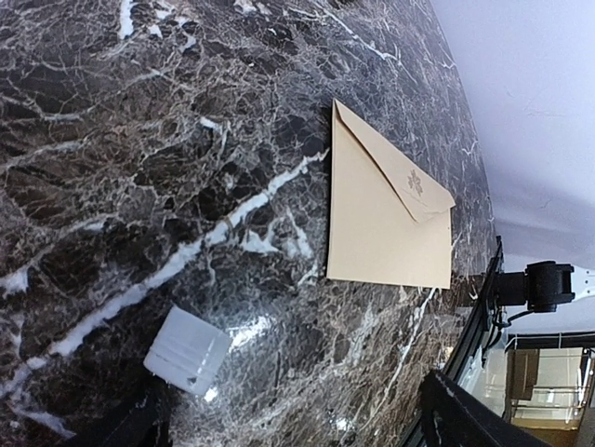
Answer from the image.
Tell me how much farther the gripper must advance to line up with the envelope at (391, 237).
13.2 centimeters along the approach axis.
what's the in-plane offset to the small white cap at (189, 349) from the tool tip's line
Approximately 3.3 centimeters to the left and 1.6 centimeters up.
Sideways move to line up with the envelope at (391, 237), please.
6.8 centimeters to the right to line up with the envelope at (391, 237).
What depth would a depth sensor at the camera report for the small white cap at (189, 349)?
8.9 centimeters.
